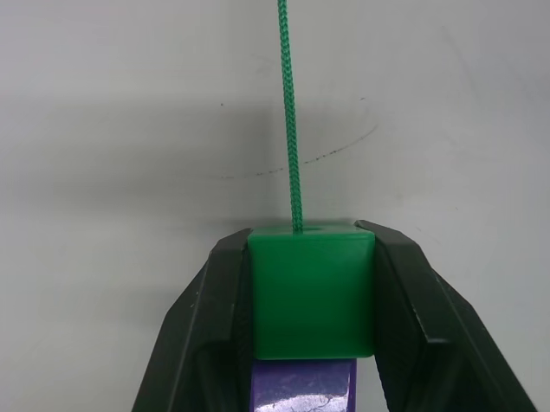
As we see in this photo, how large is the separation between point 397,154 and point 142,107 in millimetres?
81

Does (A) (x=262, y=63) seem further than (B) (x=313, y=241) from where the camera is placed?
Yes

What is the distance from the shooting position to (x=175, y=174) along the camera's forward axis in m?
0.109

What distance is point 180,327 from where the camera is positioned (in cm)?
6.1

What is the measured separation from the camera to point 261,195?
0.108 m

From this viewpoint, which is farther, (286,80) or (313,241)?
(286,80)

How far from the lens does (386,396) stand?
0.233 feet

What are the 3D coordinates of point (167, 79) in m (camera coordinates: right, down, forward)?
(-0.034, -0.040, 0.106)

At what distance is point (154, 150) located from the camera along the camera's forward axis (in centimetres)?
10.9

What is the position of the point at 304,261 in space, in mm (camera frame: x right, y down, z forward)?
(7, 12, 76)

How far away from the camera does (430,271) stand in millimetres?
67

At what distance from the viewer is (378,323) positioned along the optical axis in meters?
0.073

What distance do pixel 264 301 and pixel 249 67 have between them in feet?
0.226

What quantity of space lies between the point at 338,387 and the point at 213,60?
9.7cm

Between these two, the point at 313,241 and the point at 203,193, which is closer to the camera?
the point at 313,241

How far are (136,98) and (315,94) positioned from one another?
56mm

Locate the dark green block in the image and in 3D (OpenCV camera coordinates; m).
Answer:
(312, 288), at (0.008, 0.018, 0.076)

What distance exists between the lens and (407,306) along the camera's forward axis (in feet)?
0.199
